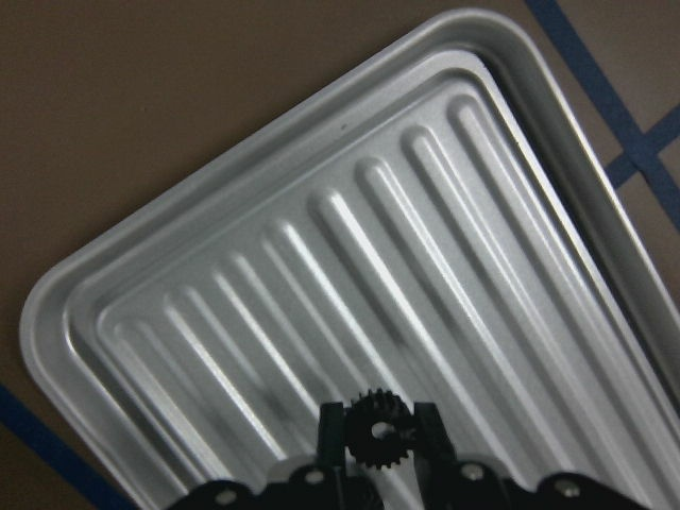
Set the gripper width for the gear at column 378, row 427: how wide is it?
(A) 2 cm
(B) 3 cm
(A) 2 cm
